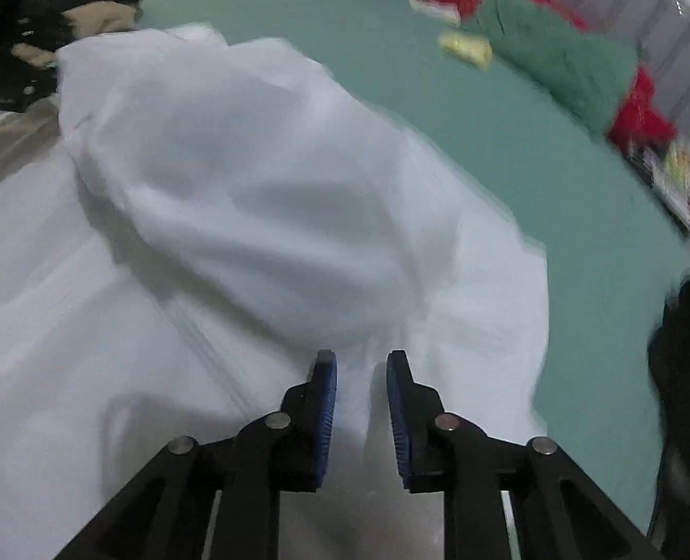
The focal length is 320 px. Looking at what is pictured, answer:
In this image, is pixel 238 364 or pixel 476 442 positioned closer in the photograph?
pixel 476 442

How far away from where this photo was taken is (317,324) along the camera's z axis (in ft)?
0.41

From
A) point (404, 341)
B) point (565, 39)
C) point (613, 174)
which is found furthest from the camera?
point (565, 39)

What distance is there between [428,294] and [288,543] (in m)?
0.12

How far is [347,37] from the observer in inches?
13.81

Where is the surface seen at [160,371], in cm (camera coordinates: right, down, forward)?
(-7.1, 3.5, 10.5)

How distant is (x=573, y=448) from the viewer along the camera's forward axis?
0.13 metres

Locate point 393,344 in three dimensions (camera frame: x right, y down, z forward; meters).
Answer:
(0.021, 0.028, 0.136)

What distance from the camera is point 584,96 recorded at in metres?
0.57

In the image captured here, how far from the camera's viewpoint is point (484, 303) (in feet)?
0.52

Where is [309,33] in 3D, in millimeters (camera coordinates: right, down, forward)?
(-51, -319, 325)

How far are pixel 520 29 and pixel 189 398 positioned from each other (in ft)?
3.74

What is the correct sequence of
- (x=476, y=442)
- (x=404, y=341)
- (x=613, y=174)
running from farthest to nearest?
1. (x=613, y=174)
2. (x=404, y=341)
3. (x=476, y=442)

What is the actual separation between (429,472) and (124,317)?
12.4 centimetres

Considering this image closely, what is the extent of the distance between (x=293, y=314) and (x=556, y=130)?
1.868 feet

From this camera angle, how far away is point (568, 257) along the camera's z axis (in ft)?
0.73

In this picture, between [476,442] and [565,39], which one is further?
[565,39]

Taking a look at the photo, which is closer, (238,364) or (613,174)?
(238,364)

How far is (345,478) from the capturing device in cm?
10.4

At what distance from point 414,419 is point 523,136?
399mm

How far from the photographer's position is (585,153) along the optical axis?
1.433 feet

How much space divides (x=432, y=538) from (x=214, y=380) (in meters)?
0.11

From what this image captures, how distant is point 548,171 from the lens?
0.30 m
